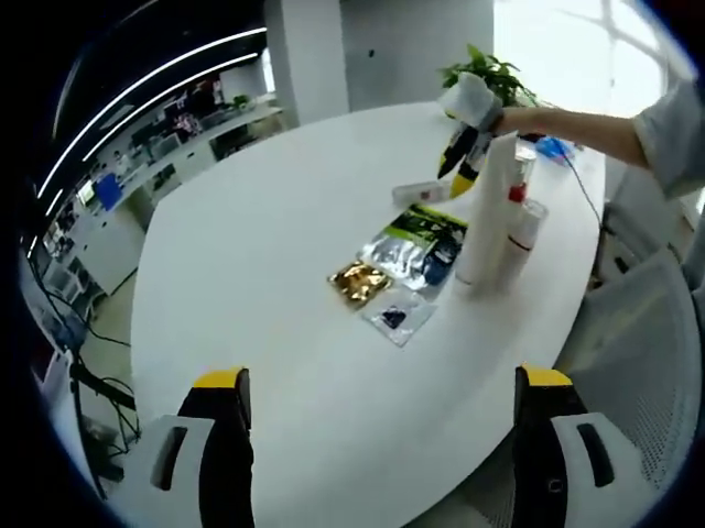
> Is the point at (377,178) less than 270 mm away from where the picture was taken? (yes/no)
No.
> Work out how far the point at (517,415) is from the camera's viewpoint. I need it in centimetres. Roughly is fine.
7 cm.
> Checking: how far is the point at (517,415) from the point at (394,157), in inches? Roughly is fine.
23 in.
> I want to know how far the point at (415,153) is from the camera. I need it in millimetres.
549 mm.
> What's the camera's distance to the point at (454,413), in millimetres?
181 mm.
